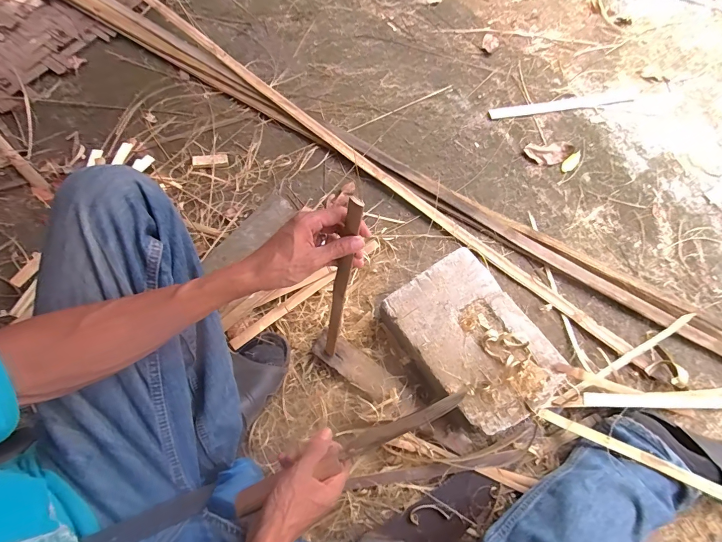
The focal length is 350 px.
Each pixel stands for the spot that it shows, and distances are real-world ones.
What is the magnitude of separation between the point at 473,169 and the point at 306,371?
58.0 cm

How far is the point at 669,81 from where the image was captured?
3.023ft

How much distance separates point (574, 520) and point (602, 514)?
6.2cm

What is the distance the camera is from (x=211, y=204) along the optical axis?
2.449ft

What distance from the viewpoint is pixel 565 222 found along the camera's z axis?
790 millimetres

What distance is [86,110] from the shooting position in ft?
2.663

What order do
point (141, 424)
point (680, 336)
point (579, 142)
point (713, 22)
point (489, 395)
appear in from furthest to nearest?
point (713, 22) > point (579, 142) > point (680, 336) > point (489, 395) > point (141, 424)

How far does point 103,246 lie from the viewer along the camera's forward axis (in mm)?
363

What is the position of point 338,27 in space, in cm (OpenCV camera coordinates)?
(-6.0, -64.4, 93.5)

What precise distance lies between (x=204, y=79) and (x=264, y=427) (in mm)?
801

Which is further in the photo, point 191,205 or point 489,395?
point 191,205

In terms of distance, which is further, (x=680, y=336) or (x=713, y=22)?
(x=713, y=22)

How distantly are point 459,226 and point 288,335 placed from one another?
425 millimetres

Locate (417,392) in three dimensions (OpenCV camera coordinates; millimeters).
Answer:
(104, 221, 647)

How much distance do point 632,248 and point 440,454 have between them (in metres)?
0.608

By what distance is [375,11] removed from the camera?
0.962 m

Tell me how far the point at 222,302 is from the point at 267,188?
0.470 m

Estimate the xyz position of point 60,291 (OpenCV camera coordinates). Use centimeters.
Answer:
(-30.3, 2.1, 35.7)

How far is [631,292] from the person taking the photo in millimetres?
712

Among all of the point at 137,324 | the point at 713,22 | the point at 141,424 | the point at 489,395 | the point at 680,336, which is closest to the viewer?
the point at 137,324

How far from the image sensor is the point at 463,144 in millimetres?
838

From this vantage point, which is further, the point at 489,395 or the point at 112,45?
the point at 112,45

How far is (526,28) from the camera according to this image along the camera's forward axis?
0.968 metres
